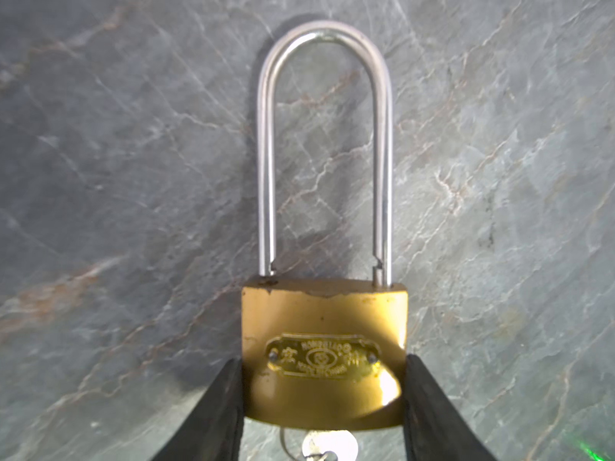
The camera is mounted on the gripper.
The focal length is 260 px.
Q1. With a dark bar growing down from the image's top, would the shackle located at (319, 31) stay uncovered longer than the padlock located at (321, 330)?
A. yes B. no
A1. B

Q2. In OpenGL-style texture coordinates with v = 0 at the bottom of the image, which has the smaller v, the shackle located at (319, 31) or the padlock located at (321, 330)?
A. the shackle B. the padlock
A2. B

